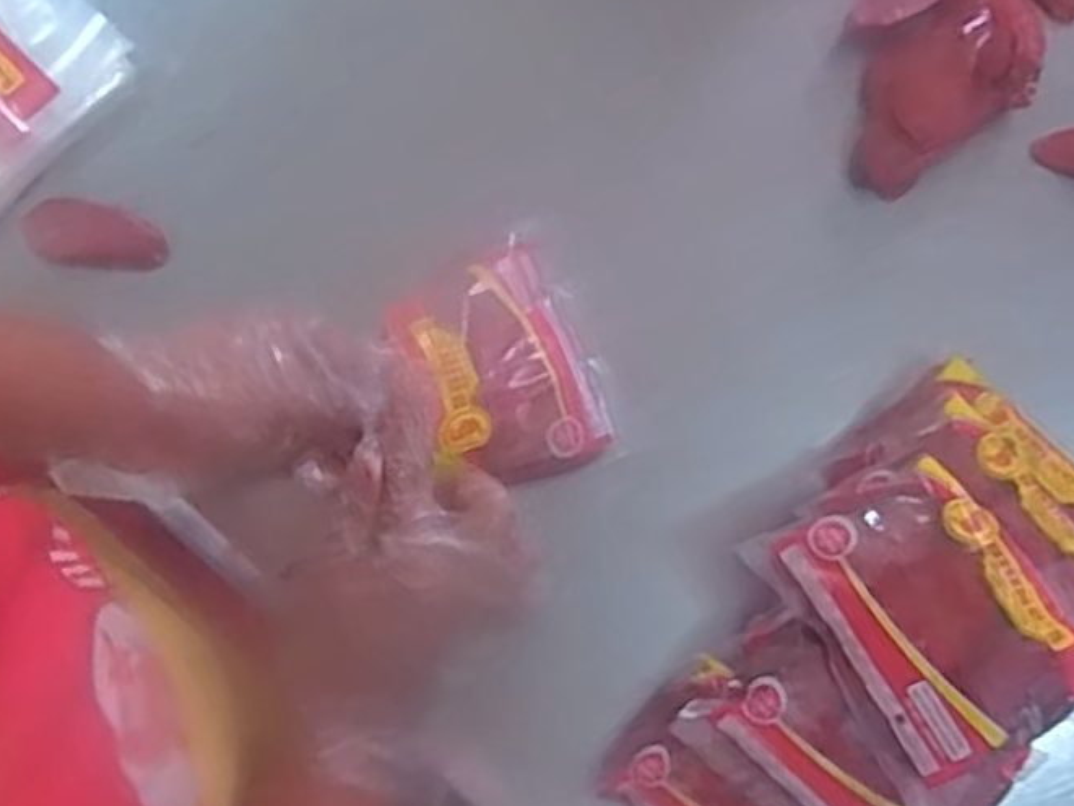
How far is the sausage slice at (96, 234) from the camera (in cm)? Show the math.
Opposite edges: (22, 227), (170, 247)
Actual size: about 9.0 cm
Size in the image = sqrt((170 - 22)^2 + (247 - 227)^2) = 149 px
Focal length: about 1080 px
Depth = focal length * actual size / size in the image = 1080 * 9.0 / 149 = 65.2 cm
